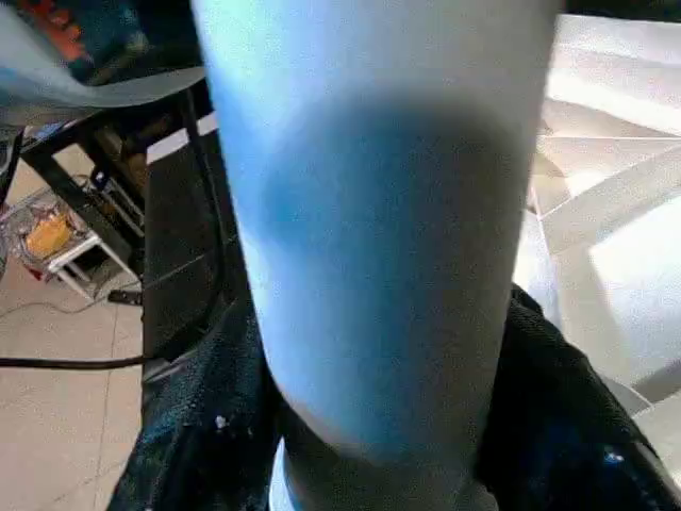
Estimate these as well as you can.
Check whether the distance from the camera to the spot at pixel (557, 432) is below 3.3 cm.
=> No
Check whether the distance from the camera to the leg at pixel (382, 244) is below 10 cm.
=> Yes
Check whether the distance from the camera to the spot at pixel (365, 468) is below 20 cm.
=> Yes
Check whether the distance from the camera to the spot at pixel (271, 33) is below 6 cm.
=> Yes
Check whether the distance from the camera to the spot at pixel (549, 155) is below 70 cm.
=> Yes
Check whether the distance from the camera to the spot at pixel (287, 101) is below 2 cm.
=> No
